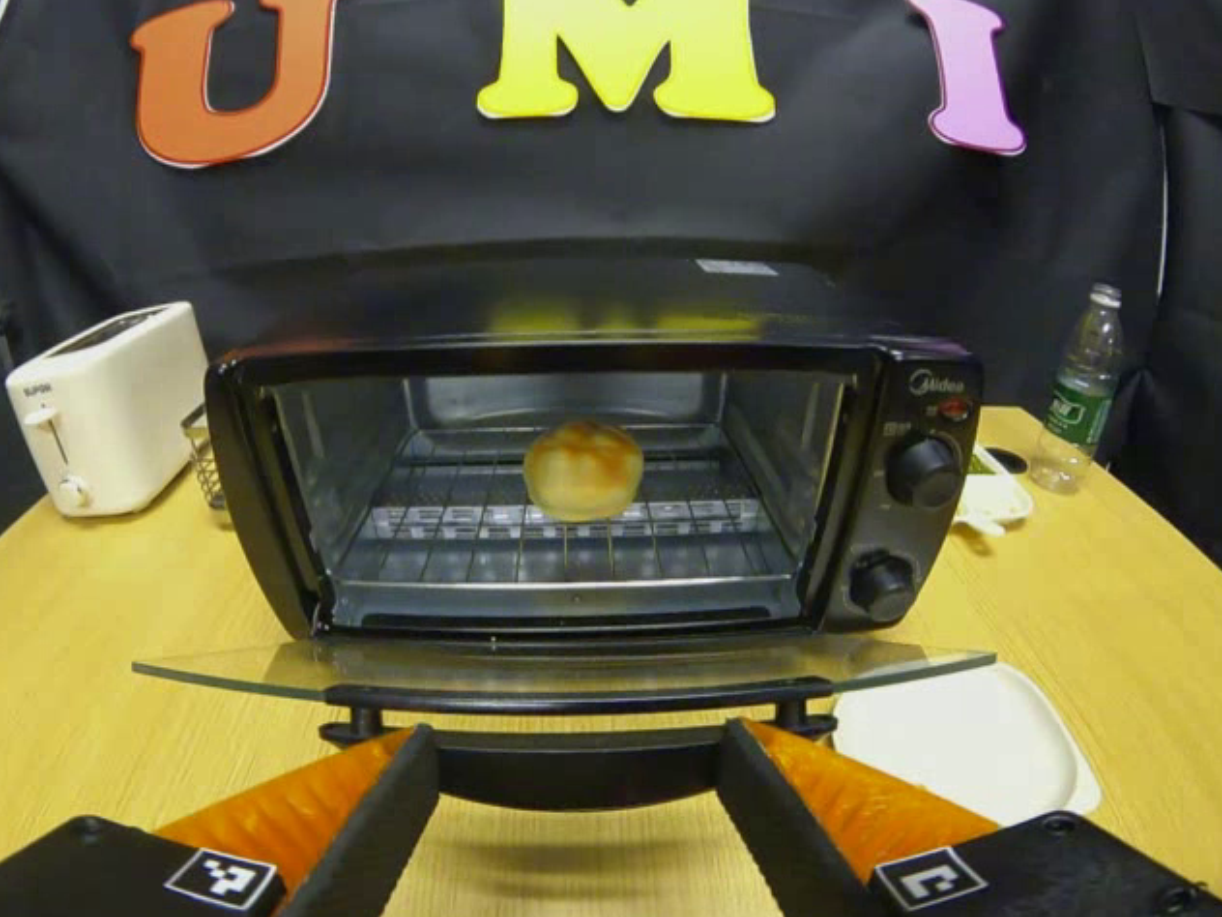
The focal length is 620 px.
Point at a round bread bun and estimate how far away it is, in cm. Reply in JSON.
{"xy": [582, 457], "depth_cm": 32.8}
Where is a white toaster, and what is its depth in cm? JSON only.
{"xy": [101, 389], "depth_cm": 36.9}
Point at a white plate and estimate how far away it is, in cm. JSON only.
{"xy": [960, 734], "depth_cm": 24.5}
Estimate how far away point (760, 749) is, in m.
0.12
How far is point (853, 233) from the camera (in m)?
0.64
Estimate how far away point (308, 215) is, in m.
0.59
